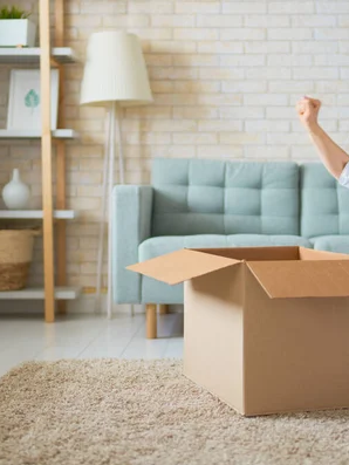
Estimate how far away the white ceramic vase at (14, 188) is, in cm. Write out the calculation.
Endpoints: (16, 168), (16, 209)
Real span ≈ 20.6 cm
Apparent span = 209 − 168 = 41 px
Focal length ≈ 810 px
Depth = focal length × real span / apparent span = 810 × 20.6 / 41 = 407.0 cm
